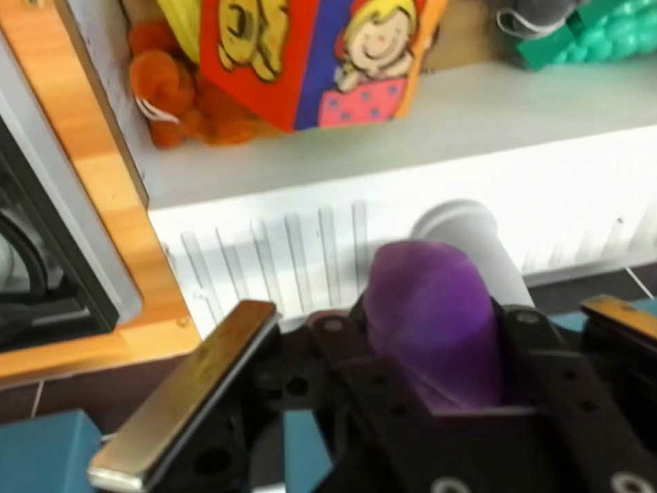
what depth is the purple ball at (x=429, y=315) at
Give it in centimeters.
Answer:
13.0 centimetres
How far is the purple ball at (x=429, y=315) from the spot at pixel (x=523, y=385)? Give it in centimeters.
Answer:
3.5 centimetres
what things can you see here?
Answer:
soft toys, picture cube, white shelf, purple object, gripper
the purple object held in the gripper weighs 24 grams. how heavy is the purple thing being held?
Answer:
24 grams
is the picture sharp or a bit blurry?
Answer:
a bit blurry, but bright
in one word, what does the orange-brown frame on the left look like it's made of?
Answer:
wood
